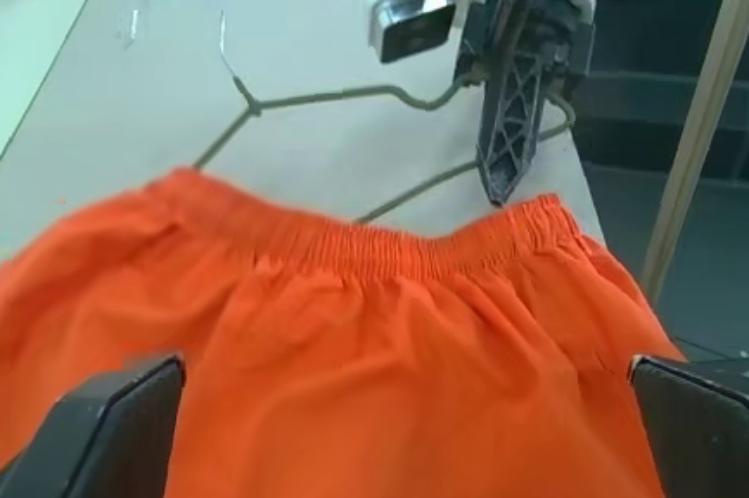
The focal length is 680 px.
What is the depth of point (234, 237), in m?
0.342
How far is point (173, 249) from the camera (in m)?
0.342
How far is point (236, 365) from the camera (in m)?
0.299
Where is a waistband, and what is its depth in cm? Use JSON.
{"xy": [201, 203], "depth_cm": 36.1}
